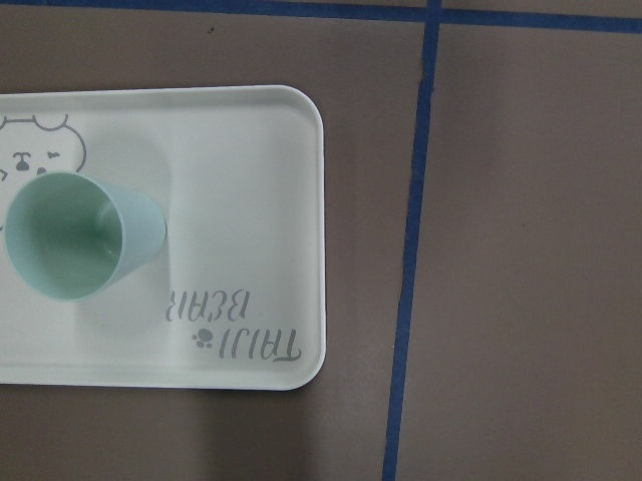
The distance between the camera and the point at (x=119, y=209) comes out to 0.276 metres.
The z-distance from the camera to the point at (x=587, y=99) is 0.322 metres.
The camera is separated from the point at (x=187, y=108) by 0.342 metres.
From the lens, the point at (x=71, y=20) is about 0.345 metres away.
